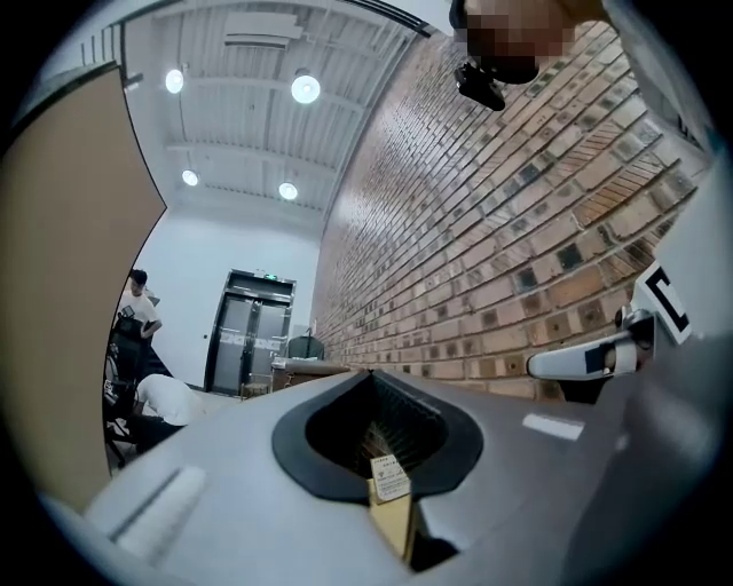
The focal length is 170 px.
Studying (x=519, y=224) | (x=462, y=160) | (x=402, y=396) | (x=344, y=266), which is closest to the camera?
(x=402, y=396)

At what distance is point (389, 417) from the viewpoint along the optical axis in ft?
0.289

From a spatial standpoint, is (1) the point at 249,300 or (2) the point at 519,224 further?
(1) the point at 249,300

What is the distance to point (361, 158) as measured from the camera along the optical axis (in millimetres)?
2269

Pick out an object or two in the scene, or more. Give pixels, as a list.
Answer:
- card stand (392, 480)

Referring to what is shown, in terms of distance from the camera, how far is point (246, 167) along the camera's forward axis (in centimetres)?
351.6

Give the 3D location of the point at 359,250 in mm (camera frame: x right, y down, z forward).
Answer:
(-80, -350, 1473)

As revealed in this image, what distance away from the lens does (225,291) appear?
3.538 meters

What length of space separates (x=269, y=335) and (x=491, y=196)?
4.557 m

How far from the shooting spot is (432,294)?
596mm

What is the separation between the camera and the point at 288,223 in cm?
478.8

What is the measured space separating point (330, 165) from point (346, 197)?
2304mm

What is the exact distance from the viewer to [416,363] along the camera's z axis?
0.601m

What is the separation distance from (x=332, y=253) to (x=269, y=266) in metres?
2.528

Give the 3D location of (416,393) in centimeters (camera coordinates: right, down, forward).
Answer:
(2.4, 5.2, 7.9)

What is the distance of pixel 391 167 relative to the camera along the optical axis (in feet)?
3.749

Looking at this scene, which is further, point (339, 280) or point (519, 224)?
point (339, 280)

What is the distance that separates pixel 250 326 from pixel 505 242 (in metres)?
4.684
